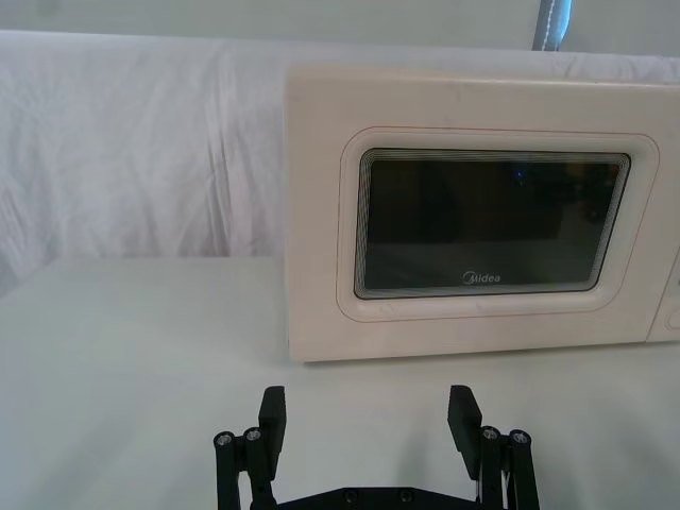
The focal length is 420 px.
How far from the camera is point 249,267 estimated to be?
61.3 cm

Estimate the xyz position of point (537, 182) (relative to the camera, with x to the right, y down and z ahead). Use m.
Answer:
(0.160, -0.061, 0.345)

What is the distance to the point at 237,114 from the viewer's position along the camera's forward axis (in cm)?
63.6

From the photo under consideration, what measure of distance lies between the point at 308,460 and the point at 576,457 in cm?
19.5

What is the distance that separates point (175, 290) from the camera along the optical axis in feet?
1.775

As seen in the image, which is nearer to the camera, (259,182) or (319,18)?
(259,182)

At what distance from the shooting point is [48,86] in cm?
60.0

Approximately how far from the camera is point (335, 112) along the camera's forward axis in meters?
0.289

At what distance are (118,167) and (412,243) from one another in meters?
0.517

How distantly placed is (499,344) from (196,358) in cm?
29.4

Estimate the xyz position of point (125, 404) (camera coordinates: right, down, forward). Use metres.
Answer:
(-0.183, 0.126, 0.352)

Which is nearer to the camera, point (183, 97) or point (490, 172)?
point (490, 172)

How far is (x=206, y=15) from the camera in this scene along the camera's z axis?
0.823 meters

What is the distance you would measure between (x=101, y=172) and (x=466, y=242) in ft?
1.875

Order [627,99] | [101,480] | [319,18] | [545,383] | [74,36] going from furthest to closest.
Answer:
[319,18], [74,36], [545,383], [627,99], [101,480]

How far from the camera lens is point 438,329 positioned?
14.97 inches

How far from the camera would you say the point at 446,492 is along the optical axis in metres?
0.277

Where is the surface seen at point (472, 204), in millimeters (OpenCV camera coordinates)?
(106, -42, 345)

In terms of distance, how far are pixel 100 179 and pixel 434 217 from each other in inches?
21.75

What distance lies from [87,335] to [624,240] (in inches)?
21.17

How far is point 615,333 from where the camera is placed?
41.5 centimetres

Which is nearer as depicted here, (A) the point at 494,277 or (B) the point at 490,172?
(B) the point at 490,172

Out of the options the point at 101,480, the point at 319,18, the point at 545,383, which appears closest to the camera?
the point at 101,480
